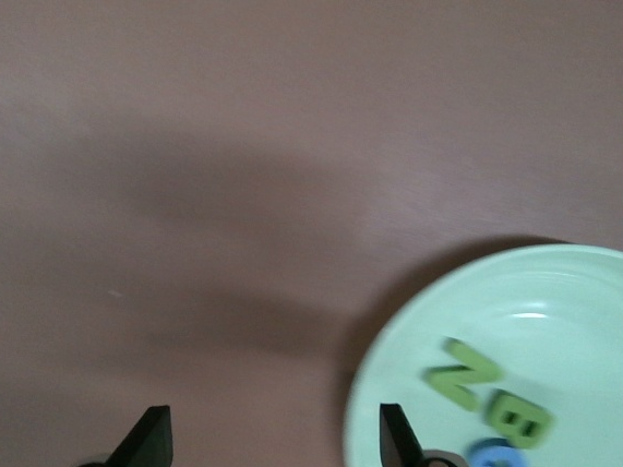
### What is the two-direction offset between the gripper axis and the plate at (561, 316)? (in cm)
14.7 centimeters right and 2.5 centimeters up

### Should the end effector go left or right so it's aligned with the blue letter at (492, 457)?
Right

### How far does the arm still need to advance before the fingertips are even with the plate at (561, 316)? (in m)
Approximately 0.058 meters

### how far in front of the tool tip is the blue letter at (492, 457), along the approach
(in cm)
Approximately 5.8 centimeters

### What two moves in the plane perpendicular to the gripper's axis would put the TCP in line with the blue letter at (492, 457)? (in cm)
11.5 centimeters right and 5.4 centimeters down

